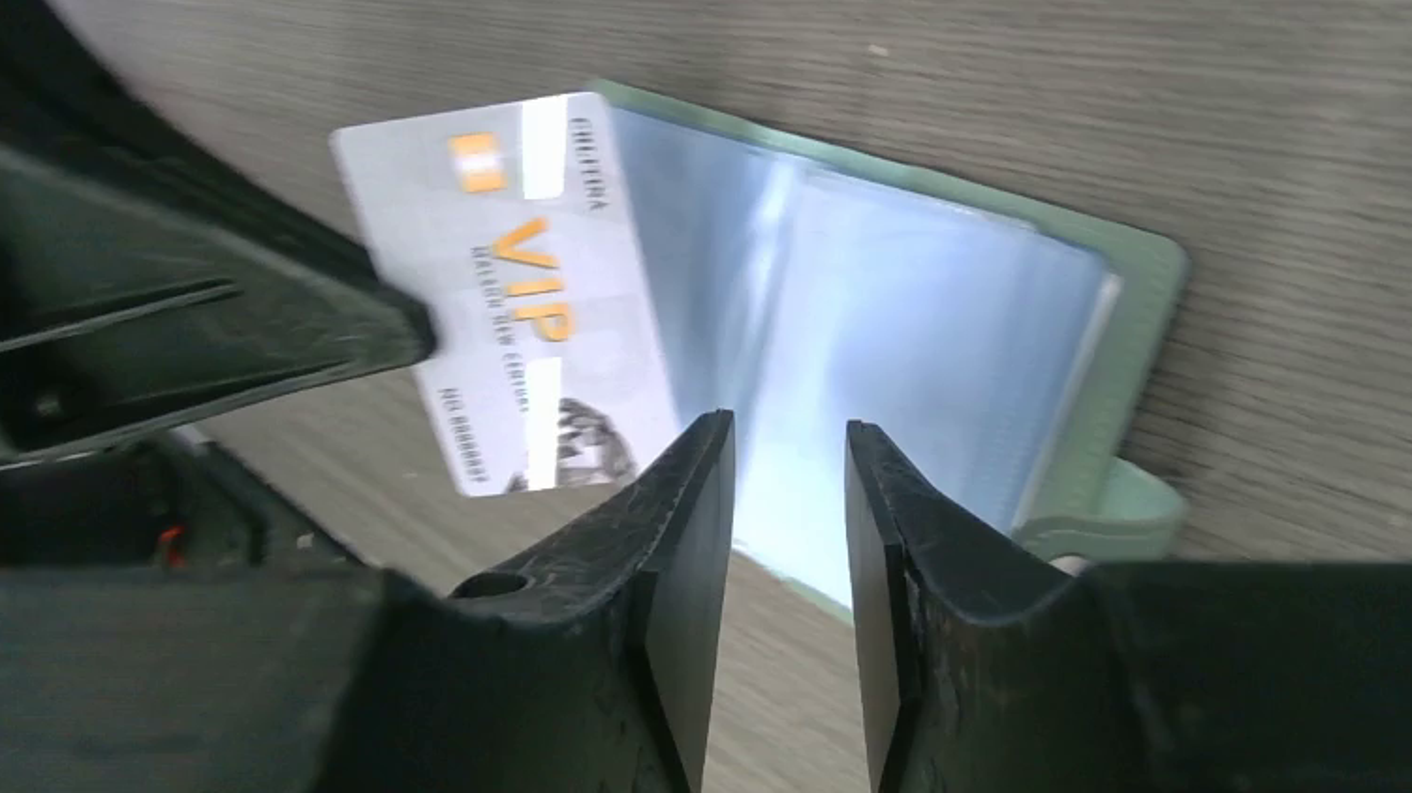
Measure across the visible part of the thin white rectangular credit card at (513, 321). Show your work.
True size ≈ 8.2 cm
Endpoints: (467, 109), (549, 485)
Apparent size = √((549 − 467)² + (485 − 109)²) = 385 px
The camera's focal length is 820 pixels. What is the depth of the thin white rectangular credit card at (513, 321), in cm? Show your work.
Distance from the camera = focal length × true size / apparent size = 820 × 8.2 / 385 = 17.5 cm
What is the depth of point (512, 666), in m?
0.046
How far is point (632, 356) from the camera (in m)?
0.173
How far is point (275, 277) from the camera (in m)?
0.158
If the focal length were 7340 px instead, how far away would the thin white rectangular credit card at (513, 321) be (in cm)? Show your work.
Distance from the camera = focal length × true size / apparent size = 7340 × 8.2 / 385 = 156.3 cm
